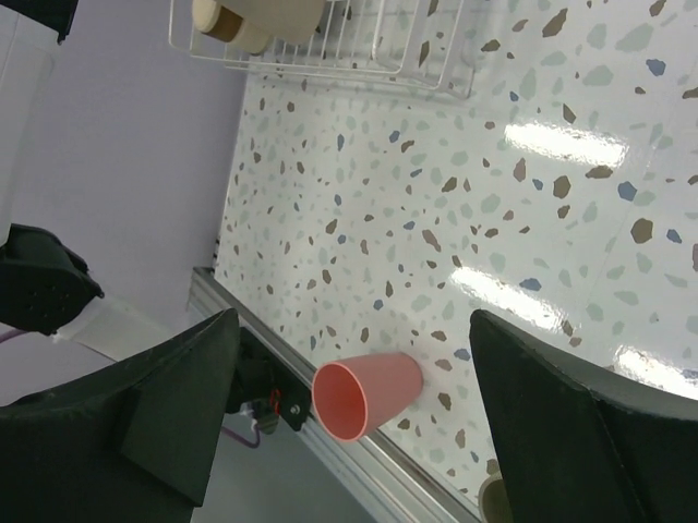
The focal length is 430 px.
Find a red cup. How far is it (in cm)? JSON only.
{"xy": [374, 398], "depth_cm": 40.1}
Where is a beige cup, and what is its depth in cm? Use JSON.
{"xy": [214, 21], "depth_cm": 51.4}
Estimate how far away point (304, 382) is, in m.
0.61
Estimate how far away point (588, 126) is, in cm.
34.7
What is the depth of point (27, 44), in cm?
29.1
